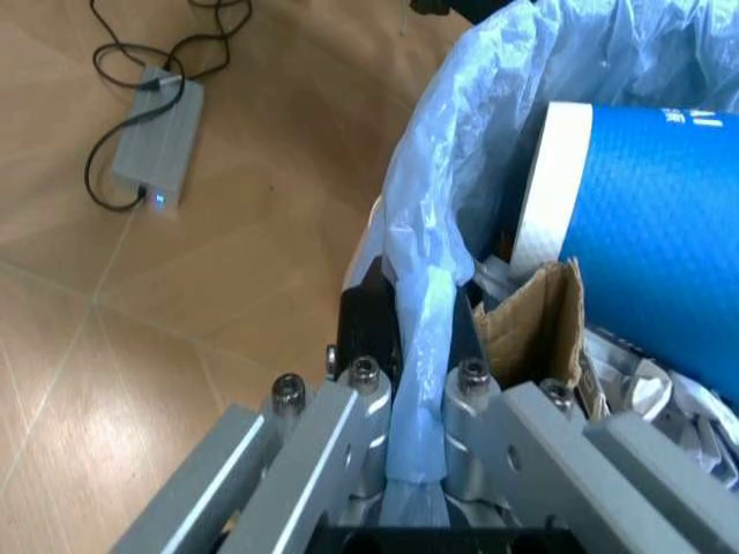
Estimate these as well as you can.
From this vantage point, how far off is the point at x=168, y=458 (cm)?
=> 70.7
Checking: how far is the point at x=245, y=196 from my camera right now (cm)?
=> 93.6
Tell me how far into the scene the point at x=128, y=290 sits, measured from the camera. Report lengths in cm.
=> 76.9
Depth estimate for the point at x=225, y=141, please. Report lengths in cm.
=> 96.0
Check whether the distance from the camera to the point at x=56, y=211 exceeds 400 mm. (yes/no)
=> yes
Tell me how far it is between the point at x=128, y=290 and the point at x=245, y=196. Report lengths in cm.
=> 30.4
